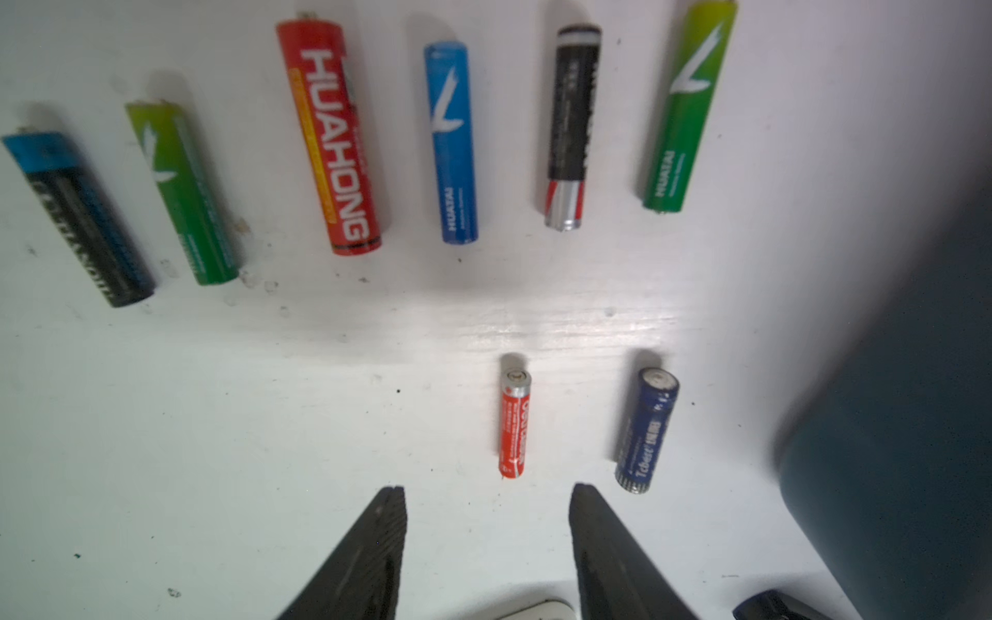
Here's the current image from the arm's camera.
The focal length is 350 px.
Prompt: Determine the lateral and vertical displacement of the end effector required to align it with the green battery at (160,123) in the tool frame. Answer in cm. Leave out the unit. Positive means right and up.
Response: (-7.7, +8.7)

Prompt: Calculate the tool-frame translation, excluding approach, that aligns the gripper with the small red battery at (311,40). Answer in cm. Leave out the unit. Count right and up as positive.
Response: (-3.8, +10.2)

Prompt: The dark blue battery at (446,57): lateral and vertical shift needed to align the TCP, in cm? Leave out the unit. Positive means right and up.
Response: (-1.0, +9.9)

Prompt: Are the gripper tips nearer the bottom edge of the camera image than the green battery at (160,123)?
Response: yes

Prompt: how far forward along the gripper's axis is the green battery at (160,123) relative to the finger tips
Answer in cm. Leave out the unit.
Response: 2.7

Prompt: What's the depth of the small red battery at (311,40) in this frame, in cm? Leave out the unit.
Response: 7.2

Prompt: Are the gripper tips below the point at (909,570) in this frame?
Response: no

